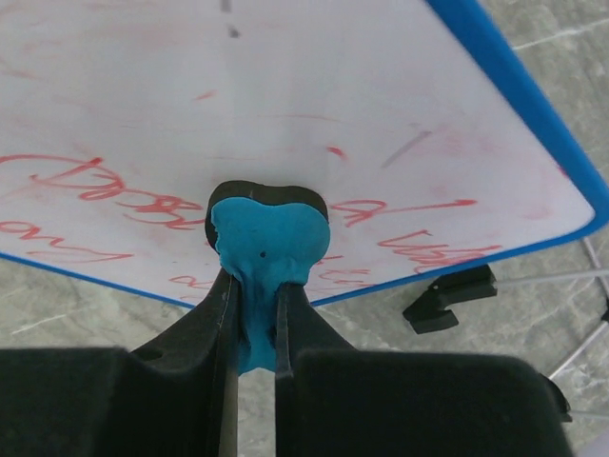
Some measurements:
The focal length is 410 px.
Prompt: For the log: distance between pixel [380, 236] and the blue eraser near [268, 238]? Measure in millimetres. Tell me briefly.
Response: Pixel [380, 236] and the blue eraser near [268, 238] are 54 millimetres apart.

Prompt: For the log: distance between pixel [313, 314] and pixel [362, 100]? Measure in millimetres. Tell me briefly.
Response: Pixel [313, 314] and pixel [362, 100] are 55 millimetres apart.

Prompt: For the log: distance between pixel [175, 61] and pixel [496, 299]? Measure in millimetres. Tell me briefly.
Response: Pixel [175, 61] and pixel [496, 299] are 331 millimetres apart.

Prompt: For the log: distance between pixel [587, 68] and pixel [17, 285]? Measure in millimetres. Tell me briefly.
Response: Pixel [587, 68] and pixel [17, 285] are 432 millimetres apart.

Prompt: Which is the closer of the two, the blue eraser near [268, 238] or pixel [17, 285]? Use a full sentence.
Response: Looking at the blue eraser near [268, 238] and pixel [17, 285], the camera sits closer to the blue eraser near [268, 238].

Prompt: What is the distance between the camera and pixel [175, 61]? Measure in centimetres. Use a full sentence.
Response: The estimated depth of pixel [175, 61] from the camera is 9.4 centimetres.

